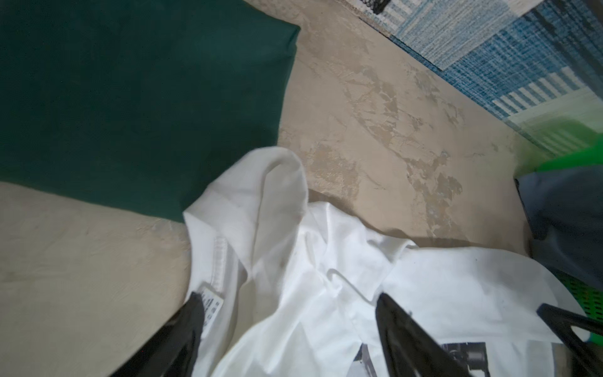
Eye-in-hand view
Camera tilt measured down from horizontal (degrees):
64 degrees
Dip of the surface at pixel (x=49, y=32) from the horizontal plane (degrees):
2 degrees
